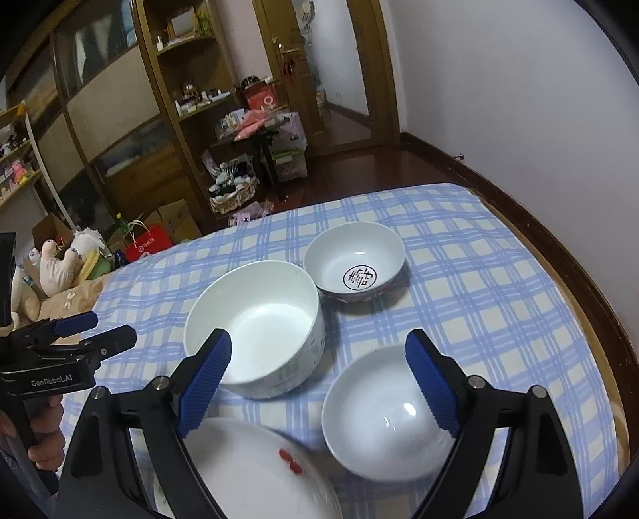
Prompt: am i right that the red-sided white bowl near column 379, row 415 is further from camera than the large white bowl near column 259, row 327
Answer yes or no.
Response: no

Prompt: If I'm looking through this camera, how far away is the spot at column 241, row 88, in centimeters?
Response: 128.8 centimeters

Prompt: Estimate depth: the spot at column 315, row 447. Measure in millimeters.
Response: 175 millimeters

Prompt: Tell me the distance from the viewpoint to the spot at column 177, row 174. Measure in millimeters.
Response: 1219 millimeters

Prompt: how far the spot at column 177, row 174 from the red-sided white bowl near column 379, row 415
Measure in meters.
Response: 1.521 meters

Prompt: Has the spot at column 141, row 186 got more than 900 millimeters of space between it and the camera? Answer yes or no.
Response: yes

